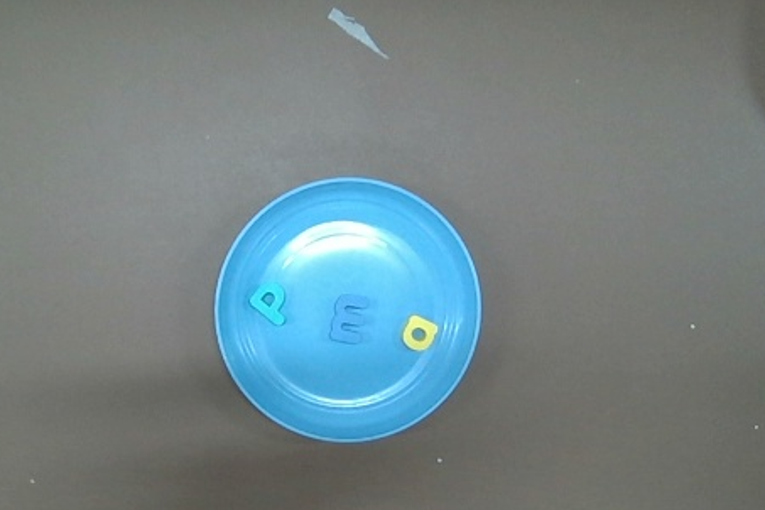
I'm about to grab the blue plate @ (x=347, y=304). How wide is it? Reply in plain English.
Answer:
The width across the blue plate @ (x=347, y=304) works out to 19.7 cm.
